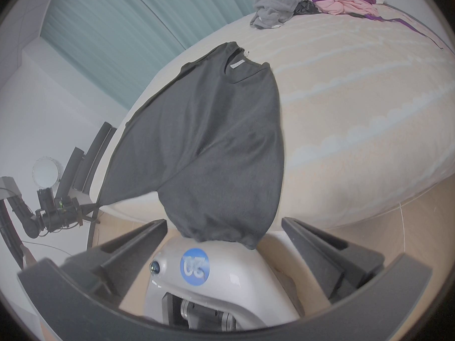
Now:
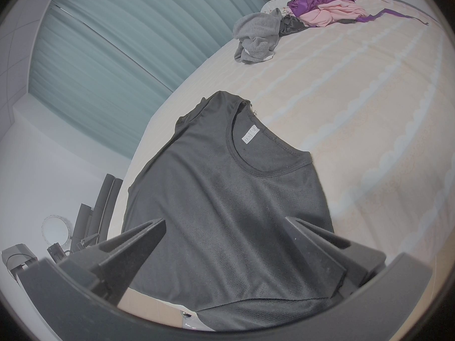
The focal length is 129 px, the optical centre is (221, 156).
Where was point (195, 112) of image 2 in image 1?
[202, 57]
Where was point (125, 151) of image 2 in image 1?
[126, 102]
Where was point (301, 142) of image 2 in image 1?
[274, 69]
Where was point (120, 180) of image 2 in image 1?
[115, 129]
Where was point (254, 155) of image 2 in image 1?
[238, 77]
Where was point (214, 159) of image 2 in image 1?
[208, 83]
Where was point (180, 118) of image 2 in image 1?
[188, 63]
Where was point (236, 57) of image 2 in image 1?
[251, 23]
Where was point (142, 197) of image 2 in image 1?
[138, 124]
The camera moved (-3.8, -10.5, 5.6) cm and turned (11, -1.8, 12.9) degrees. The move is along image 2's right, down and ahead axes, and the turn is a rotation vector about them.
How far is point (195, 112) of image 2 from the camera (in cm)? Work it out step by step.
In image 1: (202, 57)
Lens distortion: too large to triangulate
Depth by eye ~ 38.6 cm
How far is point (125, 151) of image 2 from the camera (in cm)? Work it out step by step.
In image 1: (126, 102)
Lens distortion: too large to triangulate
Depth by eye ~ 214.0 cm
